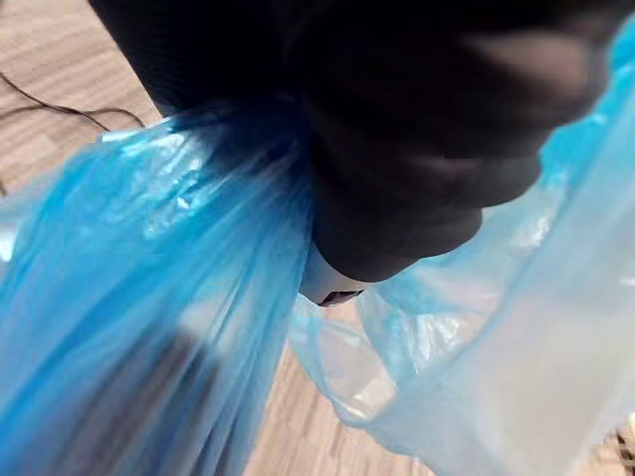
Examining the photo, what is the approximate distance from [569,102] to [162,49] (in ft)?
0.273

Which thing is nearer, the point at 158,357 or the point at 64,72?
the point at 158,357

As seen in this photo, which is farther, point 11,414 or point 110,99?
point 110,99

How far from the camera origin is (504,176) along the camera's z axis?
2.31 inches

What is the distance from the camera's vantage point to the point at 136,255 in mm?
82

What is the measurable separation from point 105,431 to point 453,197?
99mm

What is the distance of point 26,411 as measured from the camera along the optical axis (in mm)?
68

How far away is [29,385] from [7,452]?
1.6cm

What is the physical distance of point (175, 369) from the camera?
76 mm

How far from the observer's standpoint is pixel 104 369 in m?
0.073

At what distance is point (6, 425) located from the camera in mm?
67

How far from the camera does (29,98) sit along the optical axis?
1.964 feet

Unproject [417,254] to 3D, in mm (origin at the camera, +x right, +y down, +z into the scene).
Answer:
(24, 2, 78)

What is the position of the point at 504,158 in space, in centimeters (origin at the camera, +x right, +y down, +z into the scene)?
(3.3, -1.7, 5.6)

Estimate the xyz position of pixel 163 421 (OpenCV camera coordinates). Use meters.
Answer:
(-0.040, 0.043, 0.075)

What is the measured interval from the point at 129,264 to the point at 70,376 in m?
0.029

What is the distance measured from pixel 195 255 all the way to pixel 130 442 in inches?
1.93

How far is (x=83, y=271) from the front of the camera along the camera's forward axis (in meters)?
0.090

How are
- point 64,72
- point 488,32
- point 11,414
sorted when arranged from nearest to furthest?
point 488,32, point 11,414, point 64,72

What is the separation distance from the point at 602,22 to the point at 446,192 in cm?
3.2

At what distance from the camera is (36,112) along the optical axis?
60.0 cm

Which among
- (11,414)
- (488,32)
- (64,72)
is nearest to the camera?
(488,32)

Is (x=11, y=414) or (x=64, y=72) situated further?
(x=64, y=72)
